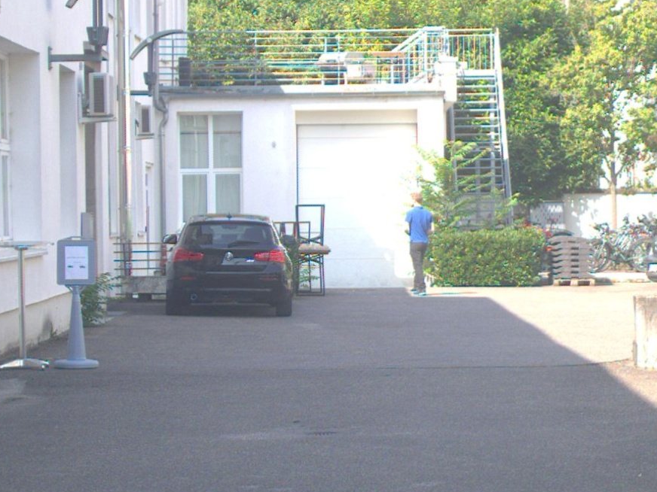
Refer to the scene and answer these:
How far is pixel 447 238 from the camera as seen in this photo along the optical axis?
4458cm

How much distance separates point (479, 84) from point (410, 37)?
12.8 meters

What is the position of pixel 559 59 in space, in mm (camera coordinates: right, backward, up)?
(5597, -62656, 4495)

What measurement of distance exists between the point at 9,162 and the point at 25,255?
4.67 feet

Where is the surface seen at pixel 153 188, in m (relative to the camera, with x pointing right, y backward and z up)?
(-2.90, -42.81, 0.96)

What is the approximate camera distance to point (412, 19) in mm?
64271

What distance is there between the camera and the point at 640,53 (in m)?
57.3

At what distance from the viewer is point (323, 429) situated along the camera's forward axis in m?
18.5

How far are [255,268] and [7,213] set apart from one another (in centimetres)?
959

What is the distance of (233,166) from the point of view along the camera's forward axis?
52020mm

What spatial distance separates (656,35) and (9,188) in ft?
108

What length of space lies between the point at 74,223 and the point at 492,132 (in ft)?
97.5

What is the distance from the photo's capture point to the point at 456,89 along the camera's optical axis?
51.2 metres

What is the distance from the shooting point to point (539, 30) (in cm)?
6318

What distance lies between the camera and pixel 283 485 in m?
14.4

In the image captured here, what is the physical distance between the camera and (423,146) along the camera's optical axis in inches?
2056

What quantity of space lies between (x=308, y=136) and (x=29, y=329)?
26132mm

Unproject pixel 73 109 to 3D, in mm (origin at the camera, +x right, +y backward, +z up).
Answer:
(-2872, -29099, 1532)
